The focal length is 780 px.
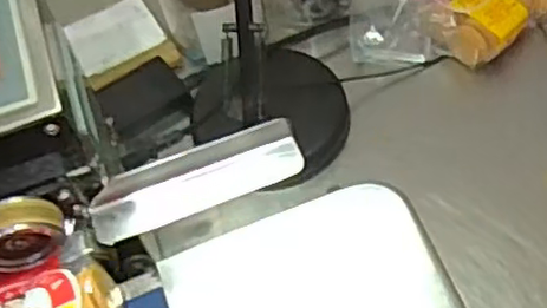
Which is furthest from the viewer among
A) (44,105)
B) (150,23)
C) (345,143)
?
(150,23)

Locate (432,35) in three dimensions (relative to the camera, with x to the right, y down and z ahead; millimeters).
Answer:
(154, -114, 737)

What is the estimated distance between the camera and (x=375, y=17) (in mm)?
745

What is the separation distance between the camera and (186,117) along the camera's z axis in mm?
733

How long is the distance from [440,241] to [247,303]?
244mm

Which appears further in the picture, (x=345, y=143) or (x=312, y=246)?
(x=345, y=143)

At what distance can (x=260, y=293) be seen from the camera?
0.467 m

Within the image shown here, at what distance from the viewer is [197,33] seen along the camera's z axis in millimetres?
741

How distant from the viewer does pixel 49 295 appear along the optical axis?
0.440 metres

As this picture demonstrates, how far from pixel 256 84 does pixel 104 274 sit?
9.09 inches

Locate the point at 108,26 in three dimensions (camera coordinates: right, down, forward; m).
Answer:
(-0.168, -0.131, 0.813)

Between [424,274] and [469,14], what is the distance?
34.8cm

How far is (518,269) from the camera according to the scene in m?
0.627

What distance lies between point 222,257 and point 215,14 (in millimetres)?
326

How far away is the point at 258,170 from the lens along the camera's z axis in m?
0.501

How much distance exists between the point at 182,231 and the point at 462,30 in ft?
1.040

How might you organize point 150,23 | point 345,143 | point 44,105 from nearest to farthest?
point 44,105 < point 345,143 < point 150,23

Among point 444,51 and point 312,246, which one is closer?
point 312,246

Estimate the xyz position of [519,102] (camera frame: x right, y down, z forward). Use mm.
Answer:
(239, -50, 734)

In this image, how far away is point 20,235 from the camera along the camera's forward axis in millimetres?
453

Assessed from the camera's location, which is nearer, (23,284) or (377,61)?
(23,284)

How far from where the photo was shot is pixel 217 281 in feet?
1.542

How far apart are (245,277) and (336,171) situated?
0.836ft
